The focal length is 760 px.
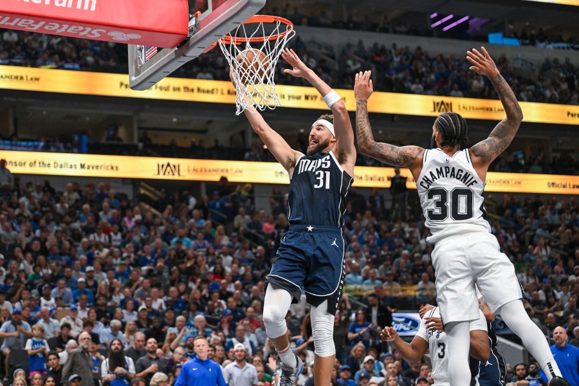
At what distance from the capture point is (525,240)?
28.5 meters

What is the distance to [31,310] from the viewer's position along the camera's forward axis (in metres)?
15.9

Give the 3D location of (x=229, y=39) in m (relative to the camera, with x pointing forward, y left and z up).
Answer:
(8.47, 0.66, 1.71)

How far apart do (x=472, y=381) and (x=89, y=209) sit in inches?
695

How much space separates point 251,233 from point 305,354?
9.93 metres

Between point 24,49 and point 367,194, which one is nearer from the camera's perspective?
point 24,49

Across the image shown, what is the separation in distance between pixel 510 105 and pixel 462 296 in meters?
1.63

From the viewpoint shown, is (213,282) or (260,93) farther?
(213,282)

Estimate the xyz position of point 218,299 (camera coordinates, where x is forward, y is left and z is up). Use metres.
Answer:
(18.03, 1.69, -2.53)

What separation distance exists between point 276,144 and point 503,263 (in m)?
2.55

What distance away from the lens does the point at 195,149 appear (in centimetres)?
3120

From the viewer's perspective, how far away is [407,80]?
33.8 m

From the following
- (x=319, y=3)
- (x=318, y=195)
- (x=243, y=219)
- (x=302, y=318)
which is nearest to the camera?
(x=318, y=195)

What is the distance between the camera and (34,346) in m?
14.4

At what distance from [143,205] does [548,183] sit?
59.9 feet

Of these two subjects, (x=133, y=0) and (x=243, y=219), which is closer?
(x=133, y=0)

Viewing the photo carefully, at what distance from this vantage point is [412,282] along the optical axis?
22141mm

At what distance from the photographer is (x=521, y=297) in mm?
5879

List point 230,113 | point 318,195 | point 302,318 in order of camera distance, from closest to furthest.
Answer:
point 318,195
point 302,318
point 230,113

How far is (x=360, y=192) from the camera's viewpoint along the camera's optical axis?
35.1m

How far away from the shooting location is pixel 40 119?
3634 cm

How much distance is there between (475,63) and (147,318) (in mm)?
11496

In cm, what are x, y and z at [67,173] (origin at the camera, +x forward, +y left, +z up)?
(2823, 825, 73)
